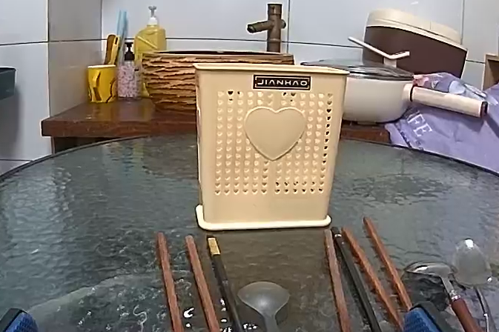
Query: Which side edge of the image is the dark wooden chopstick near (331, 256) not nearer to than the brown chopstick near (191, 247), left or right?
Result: left
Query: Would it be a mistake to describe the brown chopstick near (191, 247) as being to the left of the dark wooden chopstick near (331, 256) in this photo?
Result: no
